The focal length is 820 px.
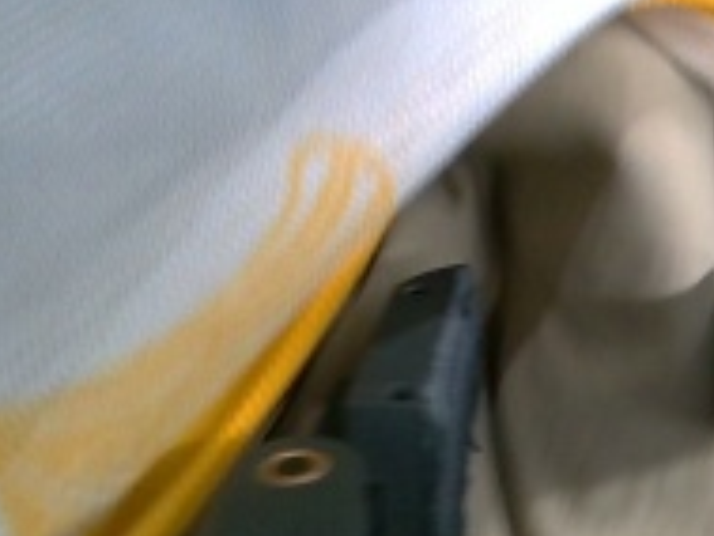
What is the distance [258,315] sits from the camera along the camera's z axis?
9.8 centimetres

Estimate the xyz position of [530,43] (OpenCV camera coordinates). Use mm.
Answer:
(19, -25, 89)

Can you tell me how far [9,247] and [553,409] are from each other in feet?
0.24

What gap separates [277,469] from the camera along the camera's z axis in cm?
7.5

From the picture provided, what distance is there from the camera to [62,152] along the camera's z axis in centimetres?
11.3

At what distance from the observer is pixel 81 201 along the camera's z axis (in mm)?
112

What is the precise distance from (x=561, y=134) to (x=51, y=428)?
70 millimetres

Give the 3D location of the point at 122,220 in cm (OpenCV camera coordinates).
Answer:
(-2.8, -0.6, 10.9)

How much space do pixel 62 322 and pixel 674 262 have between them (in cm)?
7.6

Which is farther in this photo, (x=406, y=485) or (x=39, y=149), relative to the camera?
(x=39, y=149)

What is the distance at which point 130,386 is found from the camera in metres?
0.10

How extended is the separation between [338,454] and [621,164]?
5.0 centimetres

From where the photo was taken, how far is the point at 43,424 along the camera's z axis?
10.4 centimetres

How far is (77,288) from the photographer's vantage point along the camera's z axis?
0.11 metres

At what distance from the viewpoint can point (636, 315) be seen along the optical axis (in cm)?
10.4

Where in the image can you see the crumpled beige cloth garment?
(621,454)

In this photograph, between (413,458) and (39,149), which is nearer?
(413,458)
